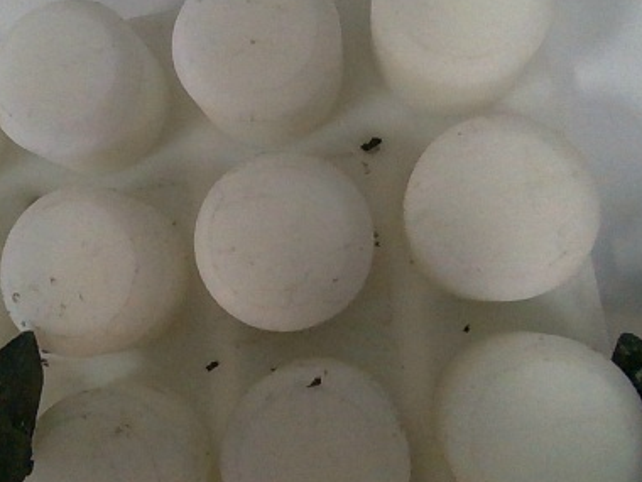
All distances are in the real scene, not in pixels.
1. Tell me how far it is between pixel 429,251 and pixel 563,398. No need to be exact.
25mm
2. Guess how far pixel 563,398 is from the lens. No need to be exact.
89mm
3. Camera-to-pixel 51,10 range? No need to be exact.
100mm
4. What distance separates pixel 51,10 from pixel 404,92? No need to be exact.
57mm
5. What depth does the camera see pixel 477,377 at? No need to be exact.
92mm
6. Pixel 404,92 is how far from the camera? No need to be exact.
107mm
